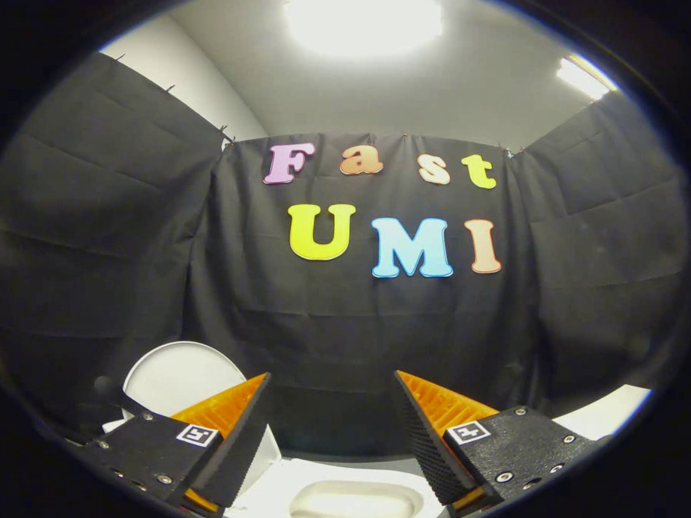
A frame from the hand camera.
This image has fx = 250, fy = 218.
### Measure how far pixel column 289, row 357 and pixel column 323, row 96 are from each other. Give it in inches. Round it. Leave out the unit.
105

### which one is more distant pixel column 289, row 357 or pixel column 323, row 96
pixel column 323, row 96

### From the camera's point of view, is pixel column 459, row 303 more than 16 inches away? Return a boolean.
True

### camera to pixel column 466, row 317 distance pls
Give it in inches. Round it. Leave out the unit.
37

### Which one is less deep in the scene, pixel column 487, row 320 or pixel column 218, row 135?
pixel column 487, row 320

